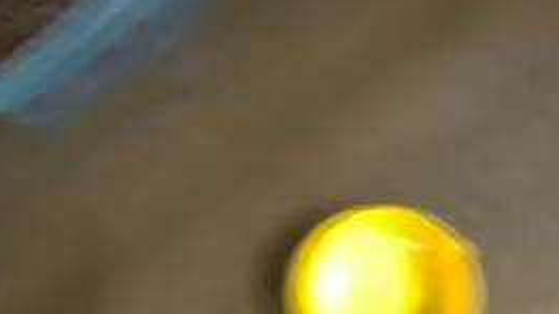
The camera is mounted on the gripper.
The range from the camera to the surface at x=279, y=73 is 0.35 m.
The depth of the scoop @ x=392, y=298 is 0.30 m.
The camera sees the surface at x=366, y=18 at a depth of 0.35 m.
